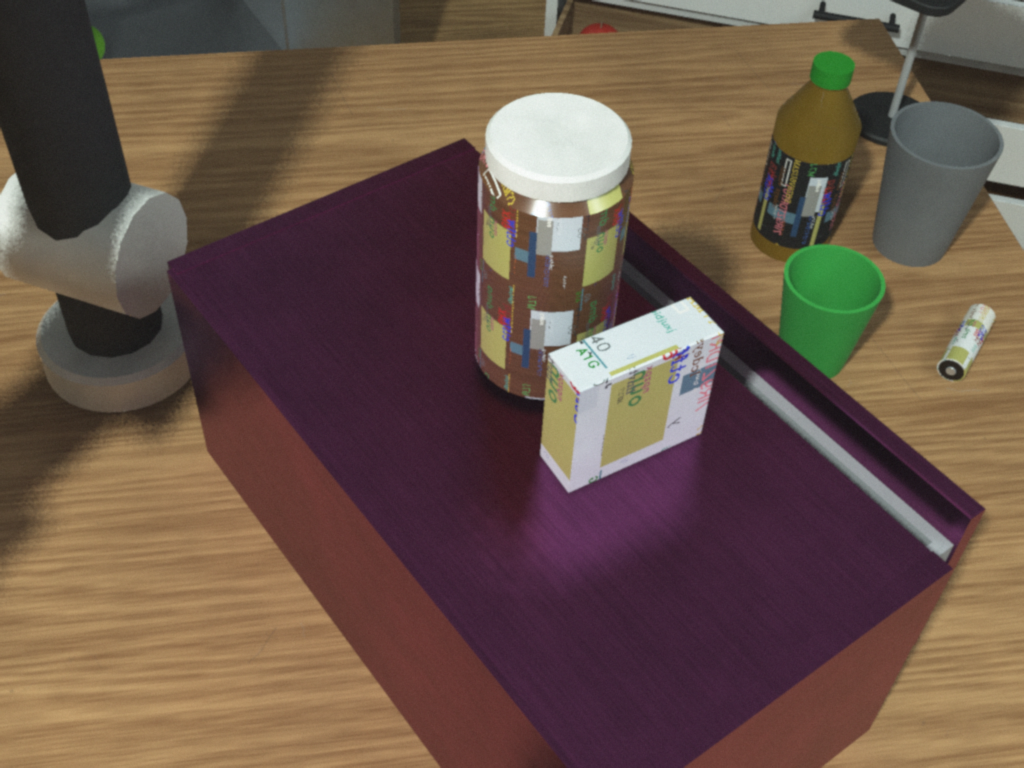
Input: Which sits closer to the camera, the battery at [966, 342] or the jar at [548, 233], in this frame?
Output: Between the battery at [966, 342] and the jar at [548, 233], the one closer to the camera is the jar.
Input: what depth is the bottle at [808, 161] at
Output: As far as I can tell, the bottle at [808, 161] is 94.2 cm from the camera.
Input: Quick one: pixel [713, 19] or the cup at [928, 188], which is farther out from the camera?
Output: As for the cup at [928, 188] and pixel [713, 19], the farther away is pixel [713, 19].
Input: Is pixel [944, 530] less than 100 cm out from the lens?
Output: Yes.
